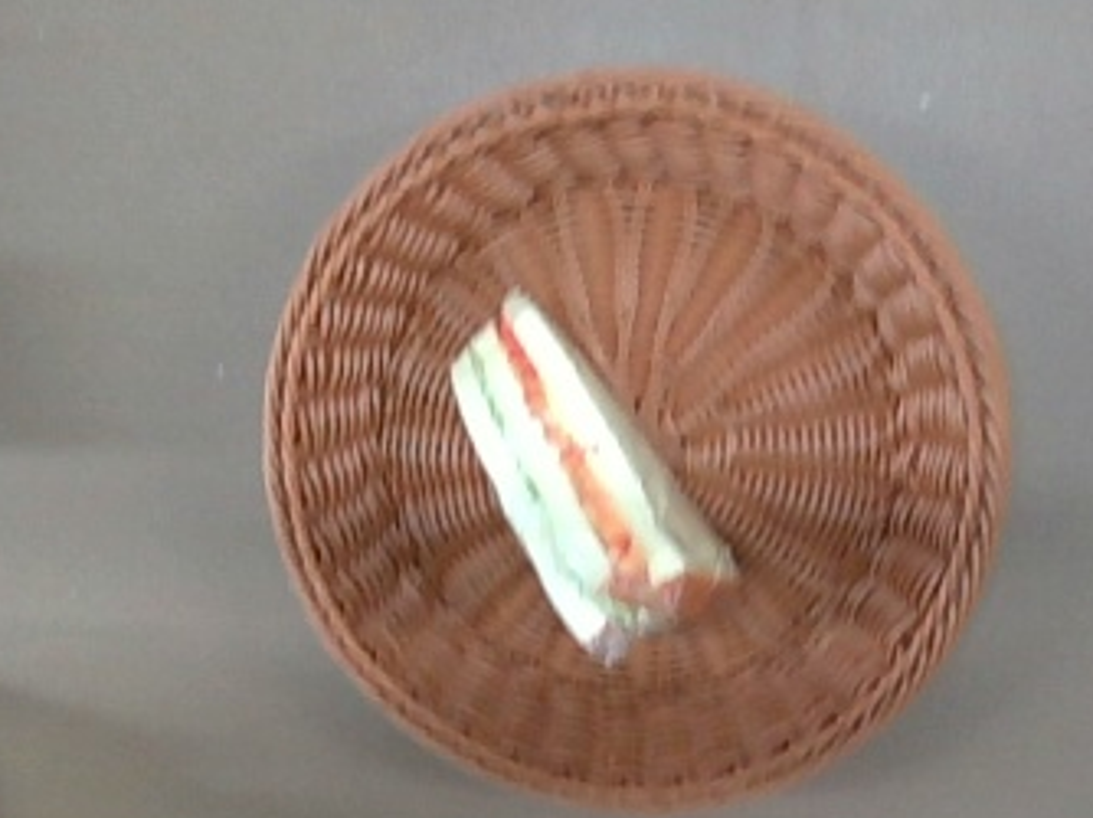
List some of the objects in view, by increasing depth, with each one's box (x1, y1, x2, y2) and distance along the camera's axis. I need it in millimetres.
- wrapped sandwich: [452, 294, 736, 664]; 443 mm
- brown wicker basket: [265, 69, 1011, 808]; 525 mm

